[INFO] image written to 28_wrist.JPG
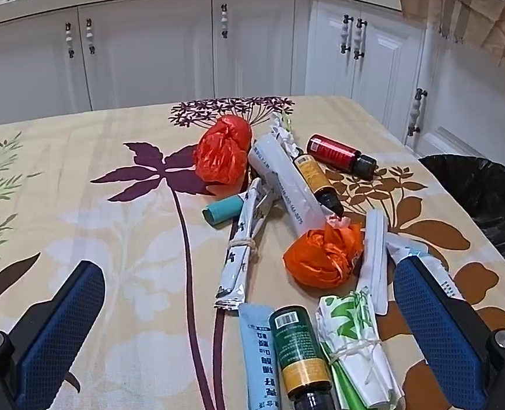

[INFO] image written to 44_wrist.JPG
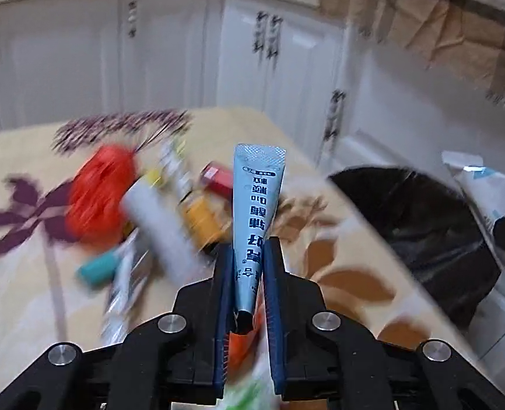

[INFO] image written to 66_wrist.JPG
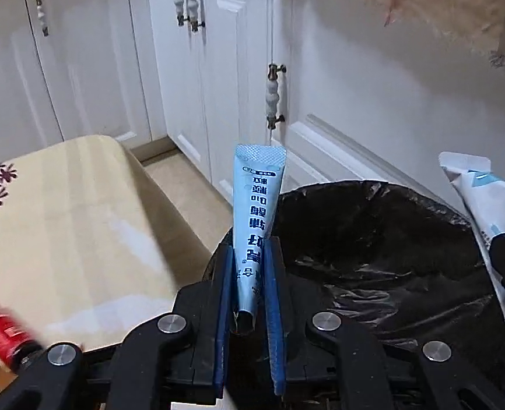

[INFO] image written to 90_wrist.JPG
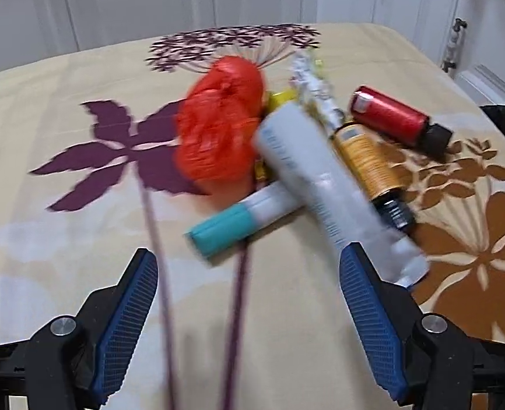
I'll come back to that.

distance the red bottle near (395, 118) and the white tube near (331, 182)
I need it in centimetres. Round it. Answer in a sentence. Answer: They're about 10 cm apart.
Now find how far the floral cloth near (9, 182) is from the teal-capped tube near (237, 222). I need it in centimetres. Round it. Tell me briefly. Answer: 16 cm
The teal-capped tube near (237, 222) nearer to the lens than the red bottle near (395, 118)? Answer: Yes
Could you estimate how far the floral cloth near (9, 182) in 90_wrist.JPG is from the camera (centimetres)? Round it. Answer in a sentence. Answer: I'd say 20 cm.
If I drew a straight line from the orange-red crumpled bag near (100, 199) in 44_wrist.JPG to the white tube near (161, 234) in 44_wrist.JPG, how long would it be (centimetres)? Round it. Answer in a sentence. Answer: The distance is about 7 cm.
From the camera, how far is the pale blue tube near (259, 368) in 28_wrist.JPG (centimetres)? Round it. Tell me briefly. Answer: 17 cm or so.
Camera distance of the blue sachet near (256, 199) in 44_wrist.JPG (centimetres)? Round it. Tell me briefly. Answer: 13 cm from the camera.
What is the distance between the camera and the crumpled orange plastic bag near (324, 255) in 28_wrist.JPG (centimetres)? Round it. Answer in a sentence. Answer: The crumpled orange plastic bag near (324, 255) in 28_wrist.JPG sits about 21 cm away.
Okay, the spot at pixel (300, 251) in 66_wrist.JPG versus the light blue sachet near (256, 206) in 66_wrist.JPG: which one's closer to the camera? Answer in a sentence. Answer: The light blue sachet near (256, 206) in 66_wrist.JPG is closest.
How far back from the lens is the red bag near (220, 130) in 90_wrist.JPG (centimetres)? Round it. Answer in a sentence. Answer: I'd say 18 cm.
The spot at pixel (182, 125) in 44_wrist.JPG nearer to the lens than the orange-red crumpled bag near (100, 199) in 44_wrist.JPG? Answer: No
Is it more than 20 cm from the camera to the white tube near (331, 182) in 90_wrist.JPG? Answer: No
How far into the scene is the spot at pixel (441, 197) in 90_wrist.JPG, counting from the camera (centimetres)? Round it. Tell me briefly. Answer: 19 cm from the camera.
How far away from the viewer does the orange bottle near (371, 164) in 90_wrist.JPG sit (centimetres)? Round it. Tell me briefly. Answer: Somewhere near 18 cm.
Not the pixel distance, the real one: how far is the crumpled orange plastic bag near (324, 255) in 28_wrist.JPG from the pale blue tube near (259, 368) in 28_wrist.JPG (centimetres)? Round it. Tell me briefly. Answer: Roughly 8 cm.
